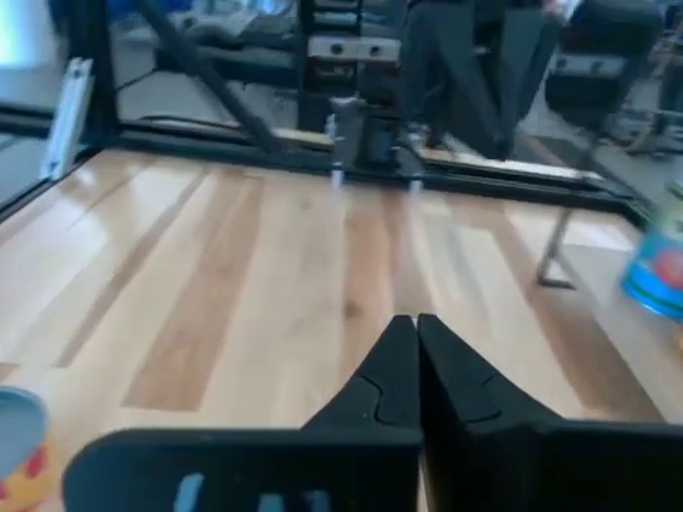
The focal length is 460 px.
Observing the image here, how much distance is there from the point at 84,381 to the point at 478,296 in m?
0.325

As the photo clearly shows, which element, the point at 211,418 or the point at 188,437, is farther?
the point at 211,418

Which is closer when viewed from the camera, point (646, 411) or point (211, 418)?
point (211, 418)

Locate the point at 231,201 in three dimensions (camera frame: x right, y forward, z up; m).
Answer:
(-0.126, 0.536, 0.063)

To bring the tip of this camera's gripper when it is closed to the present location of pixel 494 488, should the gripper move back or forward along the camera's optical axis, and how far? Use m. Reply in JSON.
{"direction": "back", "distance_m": 0.056}

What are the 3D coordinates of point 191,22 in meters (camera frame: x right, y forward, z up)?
(-0.330, 1.031, 0.516)

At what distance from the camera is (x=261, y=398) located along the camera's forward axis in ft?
0.994

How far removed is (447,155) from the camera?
72.2 centimetres

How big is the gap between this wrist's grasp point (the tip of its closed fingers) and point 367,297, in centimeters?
30.2

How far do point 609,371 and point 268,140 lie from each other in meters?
0.480

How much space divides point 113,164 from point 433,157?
0.442m

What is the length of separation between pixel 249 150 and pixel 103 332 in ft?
1.175

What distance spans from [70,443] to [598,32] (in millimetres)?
355

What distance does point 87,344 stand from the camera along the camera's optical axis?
0.325 meters

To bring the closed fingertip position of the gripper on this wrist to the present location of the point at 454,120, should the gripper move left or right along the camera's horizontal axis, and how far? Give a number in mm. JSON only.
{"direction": "right", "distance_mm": 41}

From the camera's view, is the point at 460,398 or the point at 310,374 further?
the point at 310,374

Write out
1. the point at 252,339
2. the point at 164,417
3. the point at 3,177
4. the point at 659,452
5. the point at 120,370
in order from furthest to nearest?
the point at 3,177, the point at 252,339, the point at 120,370, the point at 164,417, the point at 659,452

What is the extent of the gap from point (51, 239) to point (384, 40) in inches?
14.07

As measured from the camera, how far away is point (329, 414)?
62mm

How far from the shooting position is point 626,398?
0.338 metres

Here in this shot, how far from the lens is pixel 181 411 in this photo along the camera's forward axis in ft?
0.943

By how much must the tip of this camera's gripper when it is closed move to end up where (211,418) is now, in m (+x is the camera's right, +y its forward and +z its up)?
(-0.095, 0.177, -0.081)

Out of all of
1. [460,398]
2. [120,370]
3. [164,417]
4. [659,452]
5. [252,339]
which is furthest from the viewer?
[252,339]

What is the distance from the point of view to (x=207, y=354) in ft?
1.085

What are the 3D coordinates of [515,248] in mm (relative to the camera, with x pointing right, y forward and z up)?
(202, 526, 9)

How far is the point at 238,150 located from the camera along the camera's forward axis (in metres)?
0.629

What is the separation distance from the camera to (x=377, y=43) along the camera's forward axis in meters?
0.233
